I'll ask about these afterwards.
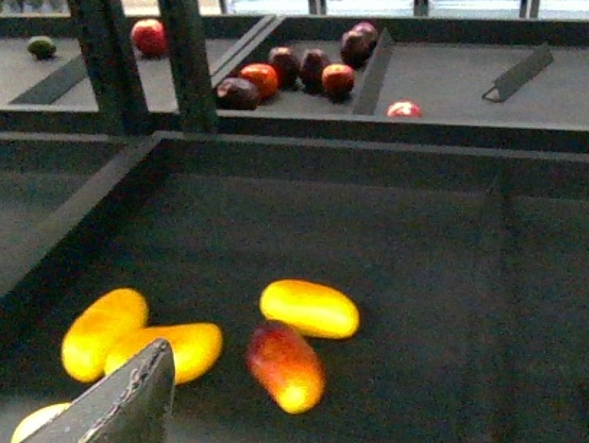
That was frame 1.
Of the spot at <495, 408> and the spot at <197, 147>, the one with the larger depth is the spot at <197, 147>.
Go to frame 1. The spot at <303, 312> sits 656 mm from the camera.
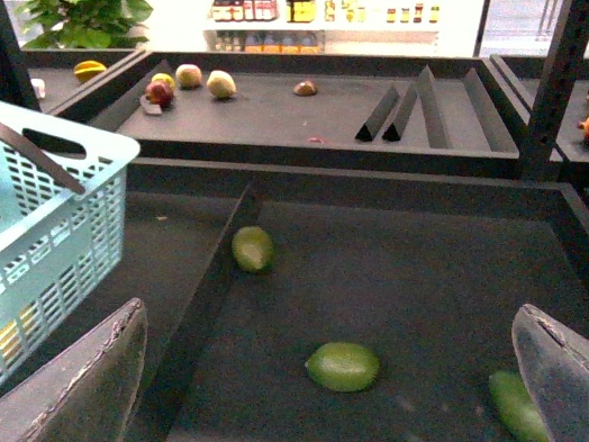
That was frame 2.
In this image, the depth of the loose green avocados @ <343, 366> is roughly 521 mm.
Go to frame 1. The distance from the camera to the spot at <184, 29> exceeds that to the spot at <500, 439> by 454 mm.
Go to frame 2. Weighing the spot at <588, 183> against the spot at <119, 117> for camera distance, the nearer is the spot at <588, 183>.
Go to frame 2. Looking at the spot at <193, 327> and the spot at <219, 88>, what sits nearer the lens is the spot at <193, 327>.
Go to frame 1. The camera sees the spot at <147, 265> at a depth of 819 mm.
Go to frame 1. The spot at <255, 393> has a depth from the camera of 605 mm.
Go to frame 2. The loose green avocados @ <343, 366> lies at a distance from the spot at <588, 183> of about 665 mm.
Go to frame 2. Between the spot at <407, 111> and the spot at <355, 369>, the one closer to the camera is the spot at <355, 369>.
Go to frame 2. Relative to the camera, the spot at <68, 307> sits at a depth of 528 mm.
